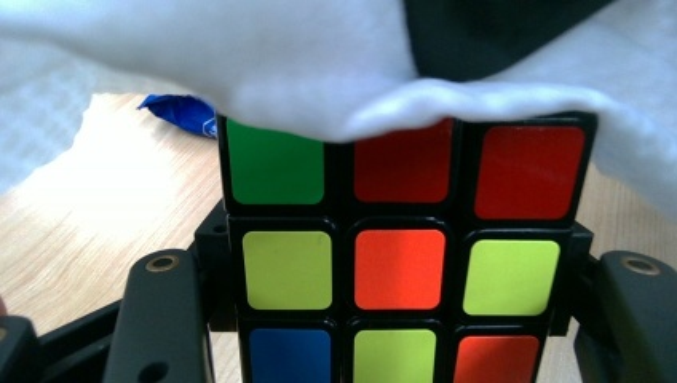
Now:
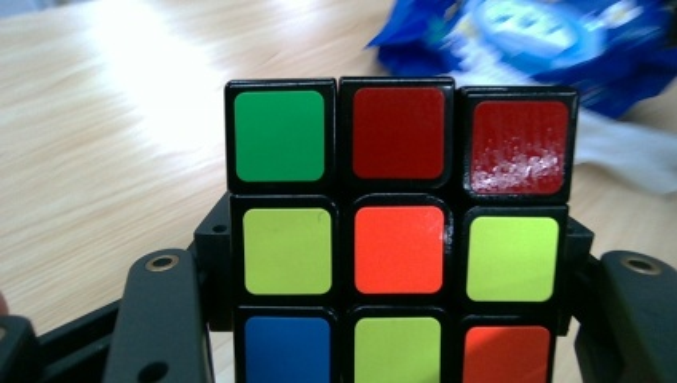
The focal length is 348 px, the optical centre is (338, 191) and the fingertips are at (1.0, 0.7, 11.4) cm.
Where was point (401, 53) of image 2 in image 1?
[175, 107]
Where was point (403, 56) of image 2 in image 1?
[178, 109]
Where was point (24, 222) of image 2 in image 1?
out of view
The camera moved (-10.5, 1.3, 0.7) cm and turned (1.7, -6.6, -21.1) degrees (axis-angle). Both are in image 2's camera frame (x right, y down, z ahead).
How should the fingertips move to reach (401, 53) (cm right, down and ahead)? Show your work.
Same point in image 1: (175, 107)
Lens distortion: small
With the camera's turn undone = (175, 107) rotated by (-1.7, 6.6, 21.1) degrees = (258, 77)
Shift in x = 258 - 401 = -143 px
Pixels from centre = 258 - 338 = -80 px
Depth = (focal length * move right - pixels from centre * move ahead) / shift = (348 * (-10.5) - (-80) * 0.7) / (-143) = (-3654 - (-56)) / (-143) = -3598 / (-143) = 25.2 cm
Right of the camera = (x - centre x) * depth / focal length = (401 - 338) * 25.2 / 348 = 4.6 cm
Down from the camera = (y - centre y) * depth / focal length = (53 - 191) * 25.2 / 348 = -10.0 cm
From the fingertips = (right, down, depth) - fingertips = (4.6, -10.0, 25.2) - (1.0, 0.7, 11.4) = (3.6, -10.7, 13.8) cm
Between the fingers? no
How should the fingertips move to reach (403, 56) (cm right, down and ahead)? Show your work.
Same point in image 1: (178, 109)
Lens distortion: small
With the camera's turn undone = (178, 109) rotated by (-1.7, 6.6, 21.1) degrees = (260, 80)
Shift in x = 260 - 403 = -143 px
Pixels from centre = 260 - 338 = -78 px
Depth = (focal length * move right - pixels from centre * move ahead) / shift = (348 * (-10.5) - (-78) * 0.7) / (-143) = (-3654 - (-54.6)) / (-143) = -3599.4 / (-143) = 25.2 cm
Right of the camera = (x - centre x) * depth / focal length = (403 - 338) * 25.2 / 348 = 4.7 cm
Down from the camera = (y - centre y) * depth / focal length = (56 - 191) * 25.2 / 348 = -9.8 cm
From the fingertips = (right, down, depth) - fingertips = (4.7, -9.8, 25.2) - (1.0, 0.7, 11.4) = (3.7, -10.5, 13.8) cm
Between the fingers? no
